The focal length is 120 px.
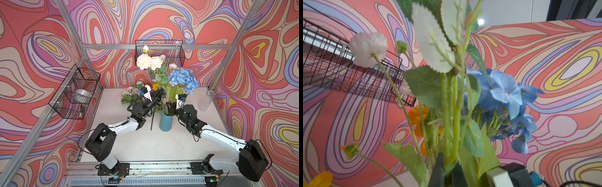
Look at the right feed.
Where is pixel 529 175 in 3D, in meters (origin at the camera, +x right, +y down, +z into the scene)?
(0.093, 0.094, 0.147)

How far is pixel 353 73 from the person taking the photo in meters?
0.377

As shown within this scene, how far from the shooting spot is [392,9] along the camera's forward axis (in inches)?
17.13

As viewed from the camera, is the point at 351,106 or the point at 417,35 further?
the point at 351,106

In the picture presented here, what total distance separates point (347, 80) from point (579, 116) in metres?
0.869

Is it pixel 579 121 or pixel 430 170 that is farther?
pixel 579 121

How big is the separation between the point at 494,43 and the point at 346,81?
2.453 feet

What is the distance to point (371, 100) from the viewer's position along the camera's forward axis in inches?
17.36

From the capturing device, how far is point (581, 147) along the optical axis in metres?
0.475

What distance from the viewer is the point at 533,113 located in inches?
22.36

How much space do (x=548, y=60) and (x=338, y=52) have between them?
812 mm

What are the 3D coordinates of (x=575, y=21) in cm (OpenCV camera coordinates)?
(55.1, -30.5, 55.7)

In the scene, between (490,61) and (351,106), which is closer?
(351,106)

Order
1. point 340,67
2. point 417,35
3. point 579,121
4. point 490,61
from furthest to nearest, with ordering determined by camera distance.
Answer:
point 490,61 → point 579,121 → point 340,67 → point 417,35

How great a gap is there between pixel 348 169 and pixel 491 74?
59.2 cm

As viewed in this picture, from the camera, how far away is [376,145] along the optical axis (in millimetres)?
490

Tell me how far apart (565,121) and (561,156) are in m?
0.135

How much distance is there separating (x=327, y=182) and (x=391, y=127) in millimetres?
377

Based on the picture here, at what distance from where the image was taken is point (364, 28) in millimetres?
374

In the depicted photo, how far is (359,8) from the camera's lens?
0.355 meters

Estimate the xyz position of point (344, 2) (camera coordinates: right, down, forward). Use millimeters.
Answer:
(-315, -249, 326)

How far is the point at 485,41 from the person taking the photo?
766 millimetres

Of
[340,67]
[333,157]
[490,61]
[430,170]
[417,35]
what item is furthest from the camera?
[490,61]
